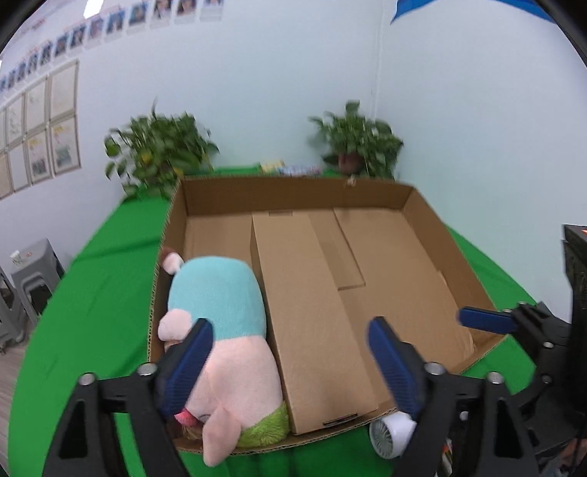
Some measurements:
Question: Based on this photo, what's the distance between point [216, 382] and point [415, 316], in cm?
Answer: 30.5 centimeters

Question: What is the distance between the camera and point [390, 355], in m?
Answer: 0.084 meters

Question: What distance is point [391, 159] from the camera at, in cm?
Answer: 101.8 centimeters

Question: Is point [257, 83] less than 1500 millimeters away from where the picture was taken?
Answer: yes

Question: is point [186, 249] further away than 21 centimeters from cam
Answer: yes

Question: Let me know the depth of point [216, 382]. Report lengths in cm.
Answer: 15.3 centimeters

